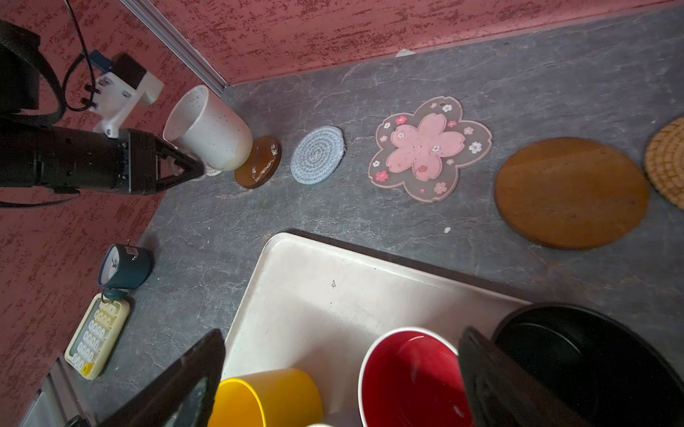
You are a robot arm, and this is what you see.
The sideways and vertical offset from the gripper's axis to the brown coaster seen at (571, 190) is 0.220 metres to the right and 0.001 metres up.
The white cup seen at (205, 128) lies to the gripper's left.
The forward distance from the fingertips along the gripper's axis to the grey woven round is 0.344 metres.
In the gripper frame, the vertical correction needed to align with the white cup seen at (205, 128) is 0.033 metres up.
